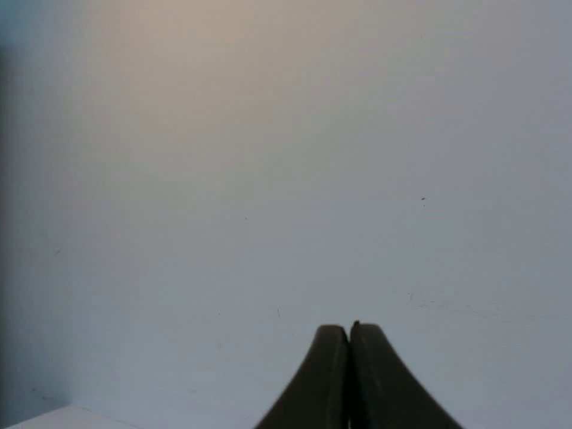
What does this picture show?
It shows a mostly bare, pale wall with a few small marks, and the dark tips of a gripper at the bottom edge.
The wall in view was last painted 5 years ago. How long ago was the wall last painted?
5 years ago
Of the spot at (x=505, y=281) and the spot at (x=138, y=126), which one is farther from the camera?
The spot at (x=138, y=126) is further.
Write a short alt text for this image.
A plain pale wall seen past dark gripper fingers.
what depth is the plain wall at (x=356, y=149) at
Depth: 53.5 cm.
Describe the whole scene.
A pale, bluish-grey wall fills nearly all of the view, with a warmer tint near the top and a few small specks and scuffs. Two dark gripper fingers meet at the bottom, a bit right of center. A darker strip runs down the left edge, and a pale surface shows in the bottom left corner.
